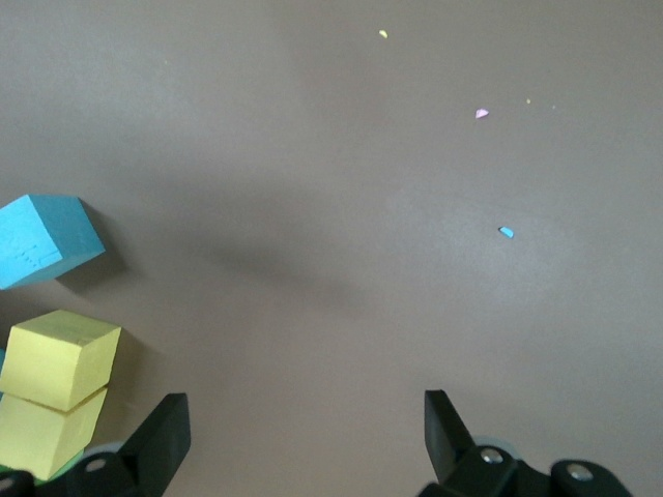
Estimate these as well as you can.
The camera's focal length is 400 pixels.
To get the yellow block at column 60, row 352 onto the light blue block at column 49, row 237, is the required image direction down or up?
up
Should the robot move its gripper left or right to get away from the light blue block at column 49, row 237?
right
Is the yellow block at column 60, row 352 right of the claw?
no
